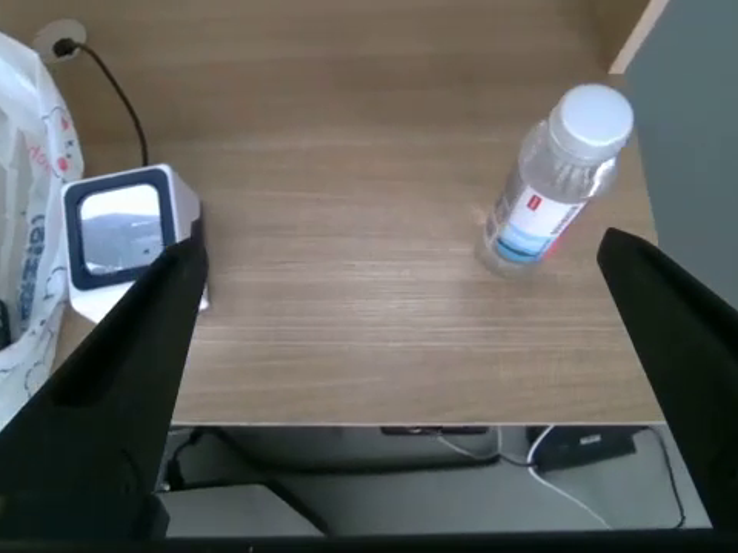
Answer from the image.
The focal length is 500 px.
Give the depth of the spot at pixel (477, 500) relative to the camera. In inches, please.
roughly 39.5 in

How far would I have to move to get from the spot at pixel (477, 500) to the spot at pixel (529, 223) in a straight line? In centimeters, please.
roughly 83.4 cm

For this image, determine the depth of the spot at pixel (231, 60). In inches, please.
roughly 21.1 in

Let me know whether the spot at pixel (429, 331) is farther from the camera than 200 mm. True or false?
true

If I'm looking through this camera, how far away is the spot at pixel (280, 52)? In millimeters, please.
roughly 539 mm

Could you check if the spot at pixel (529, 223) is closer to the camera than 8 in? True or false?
false

